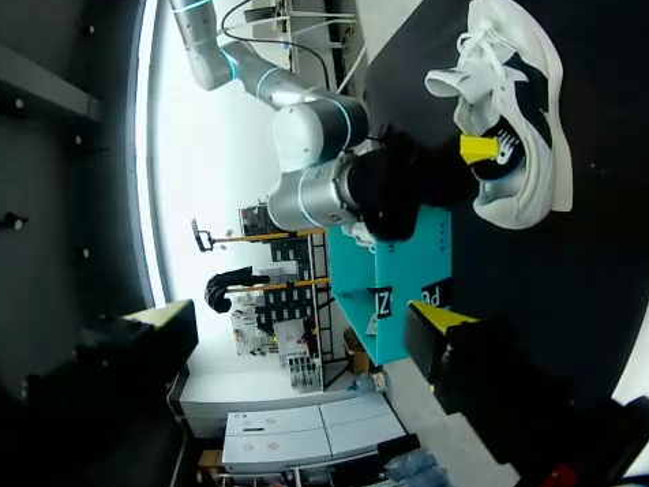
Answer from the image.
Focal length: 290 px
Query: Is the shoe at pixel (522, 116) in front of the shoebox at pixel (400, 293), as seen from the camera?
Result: Yes
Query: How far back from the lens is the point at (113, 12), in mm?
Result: 1973 millimeters
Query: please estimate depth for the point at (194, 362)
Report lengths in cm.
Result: 358.0 centimeters
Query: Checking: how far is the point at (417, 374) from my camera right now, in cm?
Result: 227.4 centimeters
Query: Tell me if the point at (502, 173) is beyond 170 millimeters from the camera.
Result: Yes
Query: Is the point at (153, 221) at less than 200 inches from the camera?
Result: Yes
